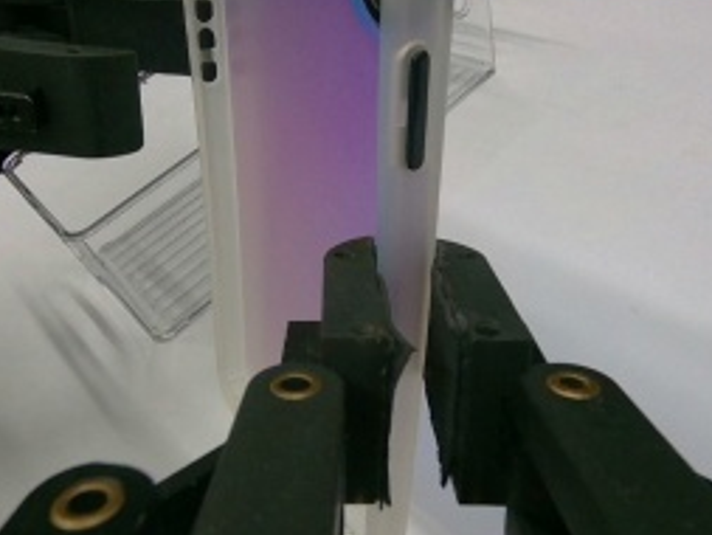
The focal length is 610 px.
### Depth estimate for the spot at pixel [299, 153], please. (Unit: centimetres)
The spot at pixel [299, 153] sits about 11.7 centimetres away.

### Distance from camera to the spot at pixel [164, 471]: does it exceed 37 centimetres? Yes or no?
no

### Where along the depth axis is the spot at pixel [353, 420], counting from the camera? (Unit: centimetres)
It's about 7.9 centimetres away.

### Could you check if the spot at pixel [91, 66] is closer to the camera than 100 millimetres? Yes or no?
no

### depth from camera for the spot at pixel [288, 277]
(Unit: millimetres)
It's roughly 144 millimetres from the lens.

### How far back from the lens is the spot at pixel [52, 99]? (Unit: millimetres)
It's roughly 135 millimetres from the lens.

